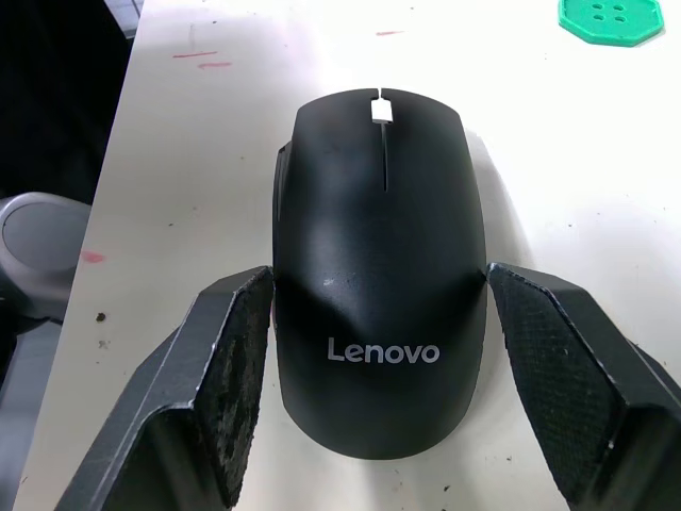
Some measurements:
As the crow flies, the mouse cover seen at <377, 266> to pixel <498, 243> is 6 cm.
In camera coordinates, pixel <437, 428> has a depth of 10 cm.
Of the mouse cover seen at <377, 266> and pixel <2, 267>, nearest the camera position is the mouse cover seen at <377, 266>.
